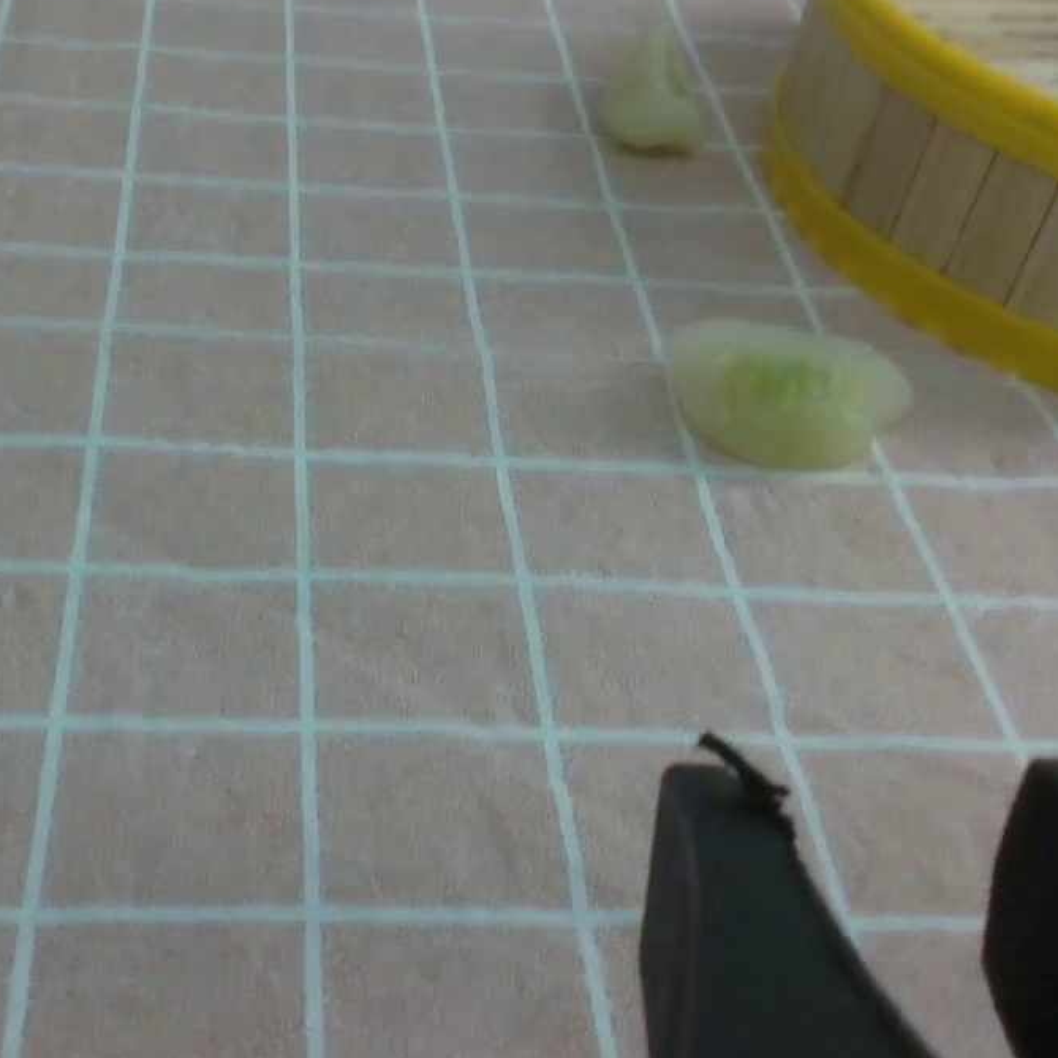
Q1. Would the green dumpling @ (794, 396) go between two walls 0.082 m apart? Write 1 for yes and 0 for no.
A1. 1

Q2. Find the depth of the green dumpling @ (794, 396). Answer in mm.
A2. 344 mm from the camera.

